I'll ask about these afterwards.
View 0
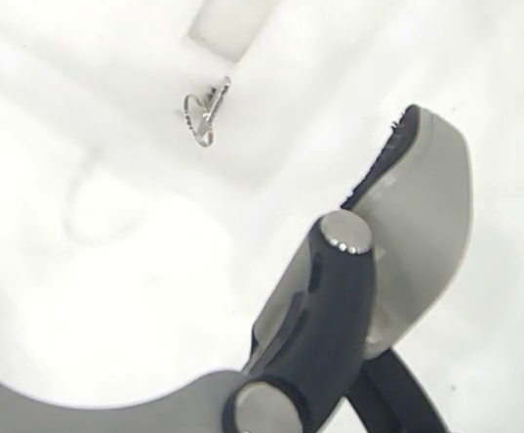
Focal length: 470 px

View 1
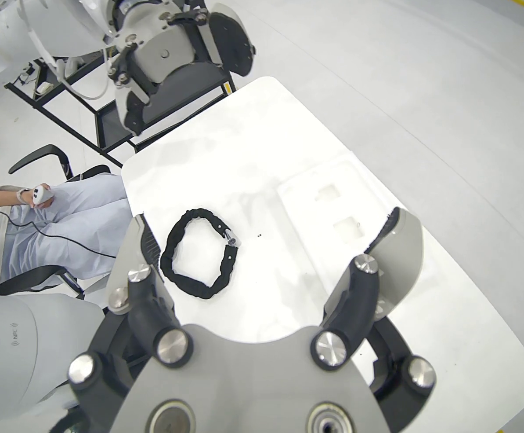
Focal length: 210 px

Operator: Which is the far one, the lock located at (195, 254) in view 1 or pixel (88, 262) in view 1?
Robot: pixel (88, 262) in view 1
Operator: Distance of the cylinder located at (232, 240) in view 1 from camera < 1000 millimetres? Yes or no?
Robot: yes
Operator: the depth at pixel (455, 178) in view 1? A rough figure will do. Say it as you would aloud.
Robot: one thousand seventy-two millimetres
